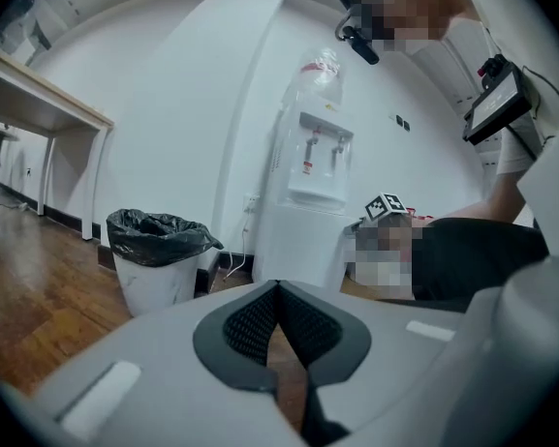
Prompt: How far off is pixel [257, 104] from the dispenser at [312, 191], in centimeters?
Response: around 63.9 cm

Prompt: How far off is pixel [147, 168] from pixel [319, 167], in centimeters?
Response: around 65.7 cm

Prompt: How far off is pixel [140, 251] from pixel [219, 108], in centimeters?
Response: around 54.8 cm

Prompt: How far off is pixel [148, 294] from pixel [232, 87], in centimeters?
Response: around 73.4 cm

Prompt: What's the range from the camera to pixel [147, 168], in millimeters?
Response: around 413 mm

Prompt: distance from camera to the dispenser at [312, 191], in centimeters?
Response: around 51.7 cm

